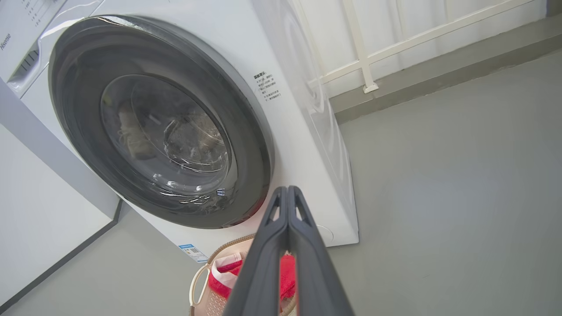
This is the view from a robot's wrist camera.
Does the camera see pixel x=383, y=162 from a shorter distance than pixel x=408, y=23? yes
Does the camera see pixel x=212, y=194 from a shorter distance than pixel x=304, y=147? no
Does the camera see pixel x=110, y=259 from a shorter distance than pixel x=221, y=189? no
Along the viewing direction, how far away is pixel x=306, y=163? approx. 40.4 centimetres
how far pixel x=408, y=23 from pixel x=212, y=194 approx. 102.3 centimetres
